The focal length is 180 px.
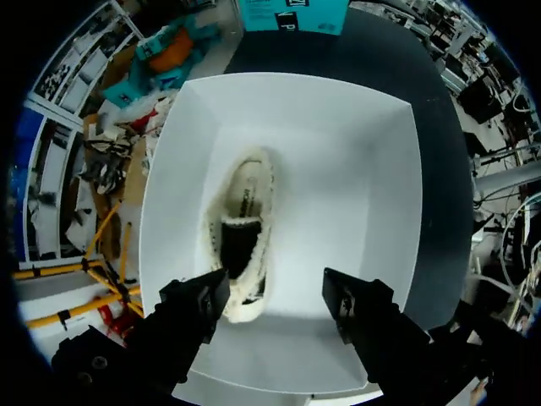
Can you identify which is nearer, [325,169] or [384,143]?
[384,143]

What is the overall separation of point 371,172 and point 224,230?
25.8 centimetres

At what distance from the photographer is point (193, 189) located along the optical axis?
26.9 centimetres

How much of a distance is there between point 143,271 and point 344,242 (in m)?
0.295

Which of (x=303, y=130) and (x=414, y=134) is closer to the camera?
(x=414, y=134)

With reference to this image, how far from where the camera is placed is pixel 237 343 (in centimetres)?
20.5

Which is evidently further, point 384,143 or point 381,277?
point 384,143

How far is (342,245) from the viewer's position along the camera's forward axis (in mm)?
276

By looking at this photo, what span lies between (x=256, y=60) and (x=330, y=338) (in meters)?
0.617

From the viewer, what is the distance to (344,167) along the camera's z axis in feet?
0.937

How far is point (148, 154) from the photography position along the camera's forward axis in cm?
111.0

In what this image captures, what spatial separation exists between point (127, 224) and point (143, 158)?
0.560 meters

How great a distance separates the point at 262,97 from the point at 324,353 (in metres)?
0.390

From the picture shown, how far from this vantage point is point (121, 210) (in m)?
1.114

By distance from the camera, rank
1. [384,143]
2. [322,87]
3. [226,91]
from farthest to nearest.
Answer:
1. [384,143]
2. [226,91]
3. [322,87]

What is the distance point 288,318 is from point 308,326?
4.2cm

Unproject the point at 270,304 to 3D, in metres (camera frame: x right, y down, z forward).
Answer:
(-0.007, 0.166, 0.274)

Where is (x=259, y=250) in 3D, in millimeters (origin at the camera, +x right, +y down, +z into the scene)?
(-18, 49, 199)

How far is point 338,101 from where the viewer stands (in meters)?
0.193

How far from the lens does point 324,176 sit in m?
0.287

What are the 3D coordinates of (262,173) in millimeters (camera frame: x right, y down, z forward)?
(-18, -49, 253)

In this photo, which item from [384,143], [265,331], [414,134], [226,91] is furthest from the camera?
[265,331]

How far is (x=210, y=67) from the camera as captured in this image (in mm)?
1113
